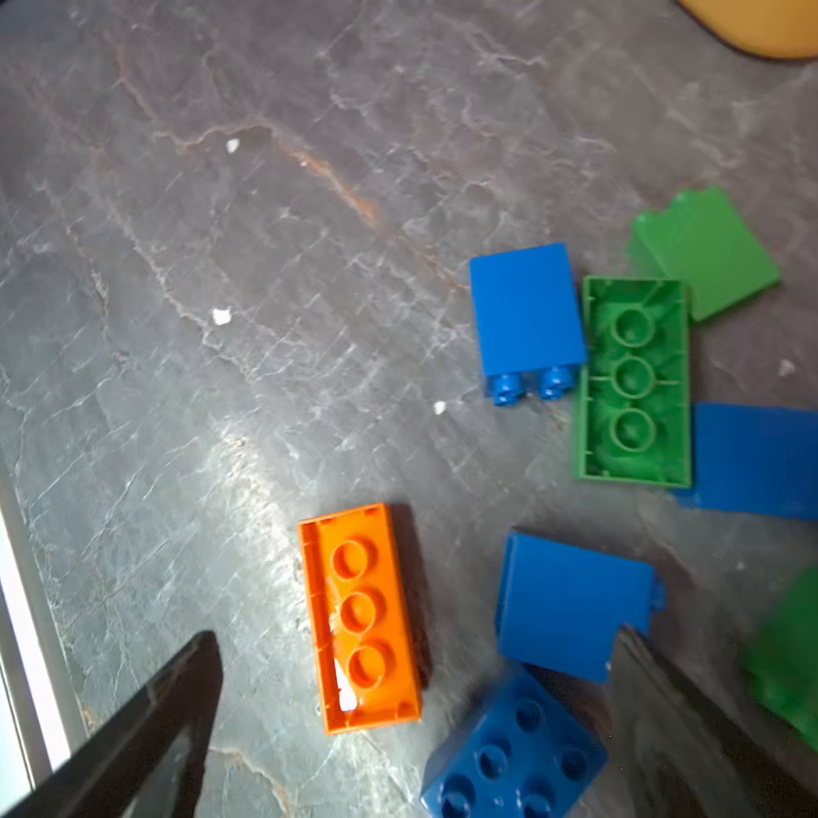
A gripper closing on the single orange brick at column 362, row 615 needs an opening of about 34 mm.
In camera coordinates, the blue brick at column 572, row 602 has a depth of 128 mm.
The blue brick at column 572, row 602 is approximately 40 mm in width.
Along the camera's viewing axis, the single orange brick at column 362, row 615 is 157 mm out.
